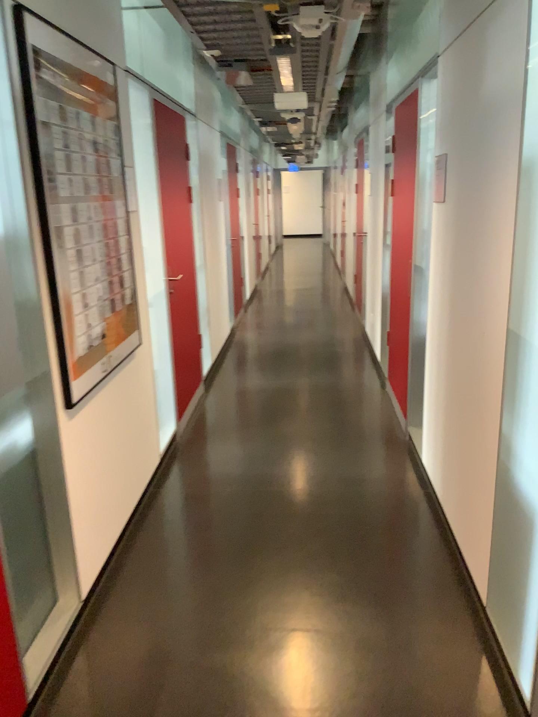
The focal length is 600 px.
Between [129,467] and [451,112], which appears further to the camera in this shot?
[129,467]

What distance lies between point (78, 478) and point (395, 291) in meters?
2.62

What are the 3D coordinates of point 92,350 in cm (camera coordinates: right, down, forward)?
(-69, 0, 235)

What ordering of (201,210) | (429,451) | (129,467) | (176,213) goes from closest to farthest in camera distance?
(129,467), (429,451), (176,213), (201,210)

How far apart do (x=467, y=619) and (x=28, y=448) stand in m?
1.71

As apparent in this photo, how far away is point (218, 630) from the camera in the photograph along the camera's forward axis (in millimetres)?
2221

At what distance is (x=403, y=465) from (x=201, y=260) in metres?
2.35

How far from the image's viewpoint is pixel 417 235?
3.59 meters

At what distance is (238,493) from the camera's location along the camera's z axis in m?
3.25

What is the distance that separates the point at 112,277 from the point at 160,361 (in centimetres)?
95

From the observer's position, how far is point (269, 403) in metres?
4.63

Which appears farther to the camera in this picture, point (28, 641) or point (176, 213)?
point (176, 213)

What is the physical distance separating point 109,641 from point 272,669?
0.61 meters

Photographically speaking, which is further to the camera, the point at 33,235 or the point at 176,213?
the point at 176,213

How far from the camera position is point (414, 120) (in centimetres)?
349

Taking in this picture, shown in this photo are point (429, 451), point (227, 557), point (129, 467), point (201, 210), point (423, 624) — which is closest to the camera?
point (423, 624)

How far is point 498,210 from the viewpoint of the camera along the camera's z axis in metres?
1.92

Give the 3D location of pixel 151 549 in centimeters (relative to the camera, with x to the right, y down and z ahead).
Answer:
(-54, 91, 274)

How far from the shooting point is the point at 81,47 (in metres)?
2.28

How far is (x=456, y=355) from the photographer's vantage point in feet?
8.39

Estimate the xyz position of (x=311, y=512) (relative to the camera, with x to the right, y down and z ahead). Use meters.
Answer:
(0.22, 0.82, 3.03)

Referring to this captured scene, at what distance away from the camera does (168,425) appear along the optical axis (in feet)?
12.3

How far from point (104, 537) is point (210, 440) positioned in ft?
4.92
